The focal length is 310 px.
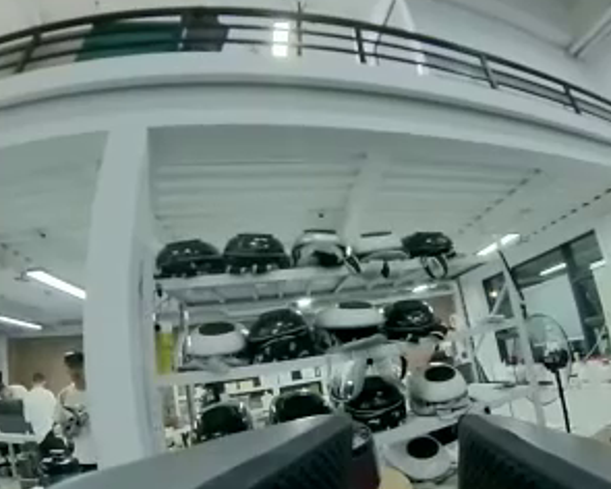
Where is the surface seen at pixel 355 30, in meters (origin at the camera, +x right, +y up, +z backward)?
(0.315, 1.799, -2.357)

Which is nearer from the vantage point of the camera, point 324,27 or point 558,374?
point 558,374

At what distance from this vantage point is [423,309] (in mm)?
1555

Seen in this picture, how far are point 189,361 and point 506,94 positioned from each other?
2.67m

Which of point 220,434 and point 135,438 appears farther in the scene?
point 220,434

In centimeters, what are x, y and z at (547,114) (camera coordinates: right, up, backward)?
(188.1, 111.7, -194.2)

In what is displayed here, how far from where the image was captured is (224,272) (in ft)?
5.11

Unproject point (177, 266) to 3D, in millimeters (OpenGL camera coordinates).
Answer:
(-590, -94, -1470)

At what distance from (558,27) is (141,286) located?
5.66m

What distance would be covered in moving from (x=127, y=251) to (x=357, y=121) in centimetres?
135.8

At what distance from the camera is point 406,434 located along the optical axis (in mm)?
1306

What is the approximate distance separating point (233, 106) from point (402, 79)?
1.04 meters

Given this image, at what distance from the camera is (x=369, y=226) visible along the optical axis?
3658mm

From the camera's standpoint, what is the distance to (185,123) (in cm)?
165.0

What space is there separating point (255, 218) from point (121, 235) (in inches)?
74.27

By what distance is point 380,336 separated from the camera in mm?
1436

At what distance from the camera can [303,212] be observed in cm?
322.9

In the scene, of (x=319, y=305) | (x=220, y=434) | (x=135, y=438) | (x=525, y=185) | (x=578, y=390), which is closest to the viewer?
(x=135, y=438)

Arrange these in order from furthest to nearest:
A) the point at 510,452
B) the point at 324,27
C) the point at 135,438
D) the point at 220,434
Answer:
1. the point at 324,27
2. the point at 220,434
3. the point at 135,438
4. the point at 510,452

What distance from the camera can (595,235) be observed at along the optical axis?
11.249ft

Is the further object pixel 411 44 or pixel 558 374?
pixel 411 44

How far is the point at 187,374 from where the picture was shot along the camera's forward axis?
134.2cm

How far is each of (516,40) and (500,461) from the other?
490.6 cm
